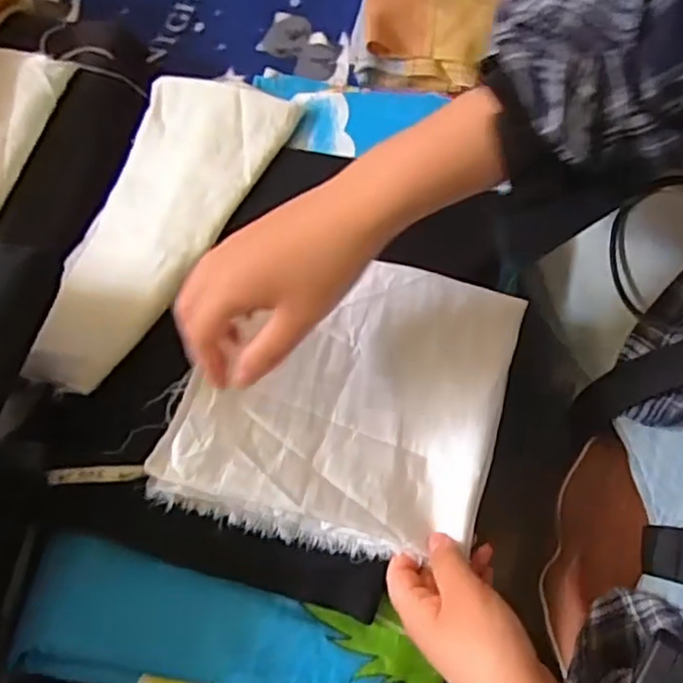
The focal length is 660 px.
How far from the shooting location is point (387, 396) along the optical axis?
437 millimetres

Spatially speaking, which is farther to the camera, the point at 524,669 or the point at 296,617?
the point at 296,617

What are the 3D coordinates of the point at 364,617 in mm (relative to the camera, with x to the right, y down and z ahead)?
(19, 175, 419)

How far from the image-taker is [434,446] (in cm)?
42.4

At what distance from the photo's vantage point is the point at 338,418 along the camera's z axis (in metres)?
0.433

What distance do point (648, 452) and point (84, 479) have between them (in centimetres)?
36.2

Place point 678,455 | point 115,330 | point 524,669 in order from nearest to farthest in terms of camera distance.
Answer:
1. point 524,669
2. point 678,455
3. point 115,330

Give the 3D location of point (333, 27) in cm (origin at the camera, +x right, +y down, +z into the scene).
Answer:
(0.1, -29.8, 65.9)

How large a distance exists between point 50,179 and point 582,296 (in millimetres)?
424

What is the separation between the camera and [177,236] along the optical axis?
20.41 inches

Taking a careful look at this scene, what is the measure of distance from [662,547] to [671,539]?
11 mm

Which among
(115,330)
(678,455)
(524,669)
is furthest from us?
(115,330)

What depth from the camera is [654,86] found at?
0.920ft

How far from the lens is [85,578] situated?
1.429 feet

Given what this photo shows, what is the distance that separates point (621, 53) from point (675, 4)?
0.029 m

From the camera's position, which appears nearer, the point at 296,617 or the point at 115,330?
the point at 296,617

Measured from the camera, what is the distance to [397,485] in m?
0.413

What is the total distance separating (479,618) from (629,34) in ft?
0.960

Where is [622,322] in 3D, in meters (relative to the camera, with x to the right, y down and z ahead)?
(0.201, -0.013, 0.441)

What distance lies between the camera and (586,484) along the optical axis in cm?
48.6

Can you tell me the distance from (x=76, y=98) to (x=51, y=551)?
14.18 inches

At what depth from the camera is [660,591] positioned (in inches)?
14.39

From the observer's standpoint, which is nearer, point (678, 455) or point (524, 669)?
point (524, 669)
